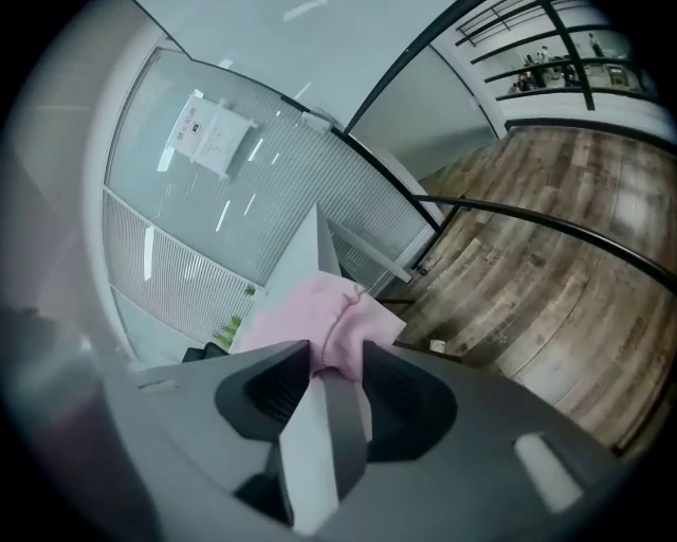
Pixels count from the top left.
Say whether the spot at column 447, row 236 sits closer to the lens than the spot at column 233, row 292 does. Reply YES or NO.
YES
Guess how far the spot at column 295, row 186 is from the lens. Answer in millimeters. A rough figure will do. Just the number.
774
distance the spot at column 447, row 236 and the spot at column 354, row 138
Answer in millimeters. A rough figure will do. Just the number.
779
